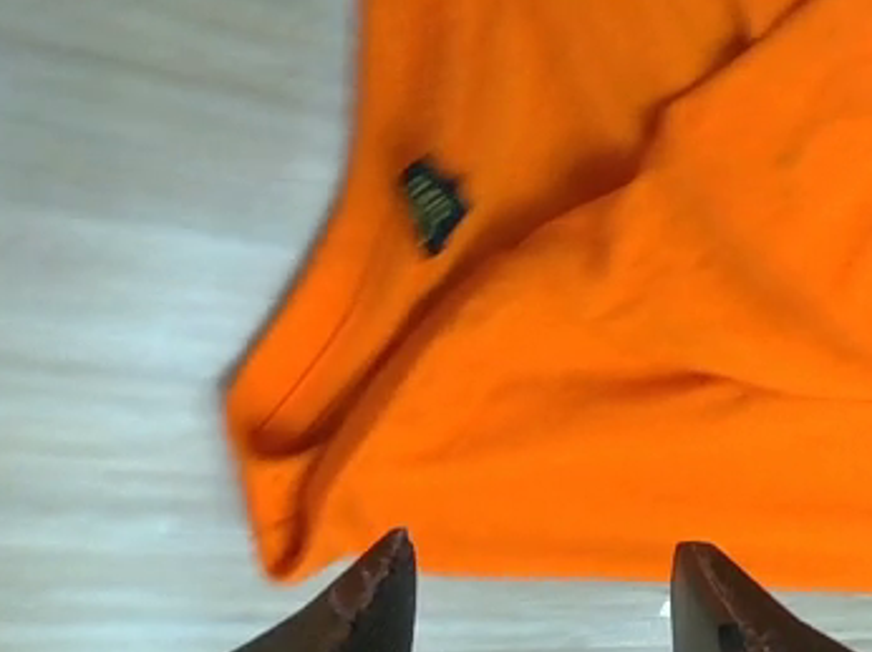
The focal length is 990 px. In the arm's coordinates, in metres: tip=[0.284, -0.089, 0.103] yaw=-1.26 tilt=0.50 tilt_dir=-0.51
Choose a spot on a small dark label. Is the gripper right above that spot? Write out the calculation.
Small dark label: pixel (432, 202)
Where the gripper would land: (403, 316)
Gap right in the image ≈ 0.007 m
Gap up in the image ≈ 0.026 m
Image right, in the arm's axes = (cos(yaw), sin(yaw)) = (cos(-1.26), sin(-1.26)) = (0.306, -0.952)
Image up, in the arm's axes = (-sin(yaw), cos(yaw)) = (0.952, 0.306)
Move = gap right × image right + gap up × image up = 0.007 × (0.306, -0.952) + 0.026 × (0.952, 0.306) = (0.027, 0.001) m
New position = tip + move = (0.284, -0.089) + (0.027, 0.001) = (0.311, -0.088) m
Distance to move = √(0.027² + 0.001²) = 0.027 m
Lined up (within 0.02 m)? 0.027 ≥ 0.02, so no
